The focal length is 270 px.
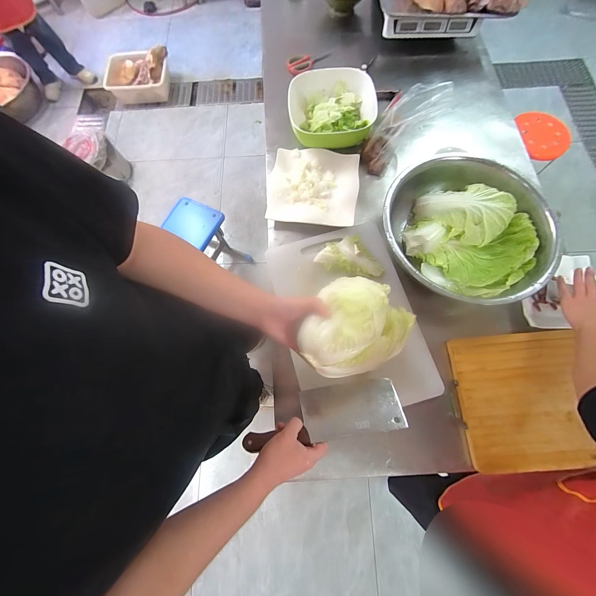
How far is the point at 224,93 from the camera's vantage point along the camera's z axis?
6.944 ft

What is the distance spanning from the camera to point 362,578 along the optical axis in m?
1.157

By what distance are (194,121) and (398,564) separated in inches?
115.97

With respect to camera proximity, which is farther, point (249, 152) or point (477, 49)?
point (249, 152)

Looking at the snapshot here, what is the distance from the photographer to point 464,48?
96.2 cm

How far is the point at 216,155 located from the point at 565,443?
218.1 centimetres

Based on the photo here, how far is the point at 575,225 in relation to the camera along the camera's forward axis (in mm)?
1670

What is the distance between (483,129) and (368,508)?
1550mm

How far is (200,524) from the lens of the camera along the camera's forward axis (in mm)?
358

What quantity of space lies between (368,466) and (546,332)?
51.4 centimetres

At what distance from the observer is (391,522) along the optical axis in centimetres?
126.8

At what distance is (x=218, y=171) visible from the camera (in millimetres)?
1852

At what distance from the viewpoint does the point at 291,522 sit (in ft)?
4.167

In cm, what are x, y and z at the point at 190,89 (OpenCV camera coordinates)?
(-83.1, -161.2, 205.7)

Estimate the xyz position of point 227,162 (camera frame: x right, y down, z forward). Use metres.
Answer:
(-0.495, -0.958, 1.874)

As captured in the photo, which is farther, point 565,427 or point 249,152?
point 249,152

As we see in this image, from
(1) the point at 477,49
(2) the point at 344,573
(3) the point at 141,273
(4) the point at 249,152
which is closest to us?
(3) the point at 141,273

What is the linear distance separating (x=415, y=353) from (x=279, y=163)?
25.48 inches

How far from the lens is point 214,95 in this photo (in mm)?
2116

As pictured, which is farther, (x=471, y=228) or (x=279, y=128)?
(x=279, y=128)

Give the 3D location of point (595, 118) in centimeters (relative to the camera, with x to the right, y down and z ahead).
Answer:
(202.4, -122.1, 180.9)

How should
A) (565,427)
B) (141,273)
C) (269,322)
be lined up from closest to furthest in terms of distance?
(141,273)
(269,322)
(565,427)

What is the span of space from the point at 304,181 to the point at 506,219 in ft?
1.715
